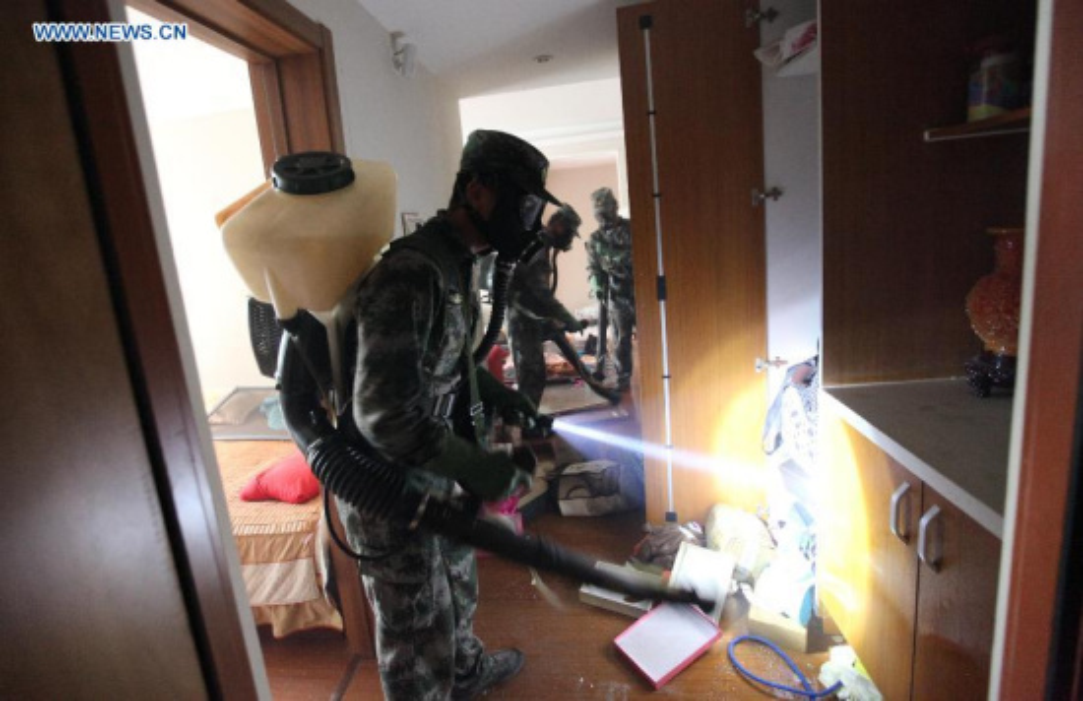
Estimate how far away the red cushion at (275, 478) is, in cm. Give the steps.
Edges: (240, 491), (320, 491)
True size ≈ 32.6 cm
Size in the image = 320 − 240 = 80 px
Focal length ≈ 530 px
Distance from the camera = focal length × true size / size in the image = 530 × 32.6 / 80 = 216.0 cm
